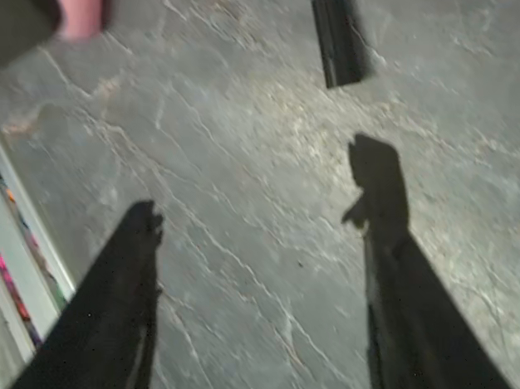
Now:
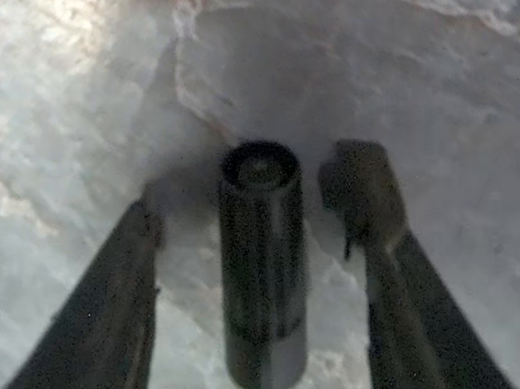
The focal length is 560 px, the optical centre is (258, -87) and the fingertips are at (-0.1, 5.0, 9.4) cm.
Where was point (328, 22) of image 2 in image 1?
out of view
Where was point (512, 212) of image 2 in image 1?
[443, 10]
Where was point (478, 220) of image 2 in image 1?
[429, 17]
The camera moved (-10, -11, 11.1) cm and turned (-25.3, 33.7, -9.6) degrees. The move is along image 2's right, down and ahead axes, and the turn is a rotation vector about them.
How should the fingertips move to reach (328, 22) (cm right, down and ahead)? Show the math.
Match in image 1: out of view, so can't triangulate
Estimated depth ≈ 8.8 cm
Right of the camera = (x − centre x) × depth ÷ focal length = (328 − 258) × 8.8 ÷ 560 = 1.1 cm
Down from the camera = (y − centre y) × depth ÷ focal length = (22 − (-87)) × 8.8 ÷ 560 = 1.7 cm
Offset = (right, down, depth) − fingertips = (1.1, 1.7, 8.8) − (-0.1, 5.0, 9.4) = (1.2, -3.3, -0.6) cm
Between the fingers? no
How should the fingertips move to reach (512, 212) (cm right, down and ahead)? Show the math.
Match in image 1: (443, 10)
Lens distortion: small
Without the rotation = (443, 10) rotated by (25.3, -33.7, 9.6) degrees = (103, -247)
Shift in y = -247 − 212 = -459 px
Pixels from centre = -247 − (-87) = -160 px
Depth = (focal length × move down − pixels from centre × move ahead) ÷ shift = (560 × (-11) − (-160) × 11.1) ÷ (-459) = (-6160 − (-1776)) ÷ (-459) = -4384 ÷ (-459) = 9.6 cm
Right of the camera ≈ 4.3 cm
Down from the camera ≈ 4.8 cm
Offset = (right, down, depth) − fingertips = (4.3, 4.8, 9.6) − (-0.1, 5.0, 9.4) = (4.4, -0.2, 0.2) cm
Between the fingers? maybe
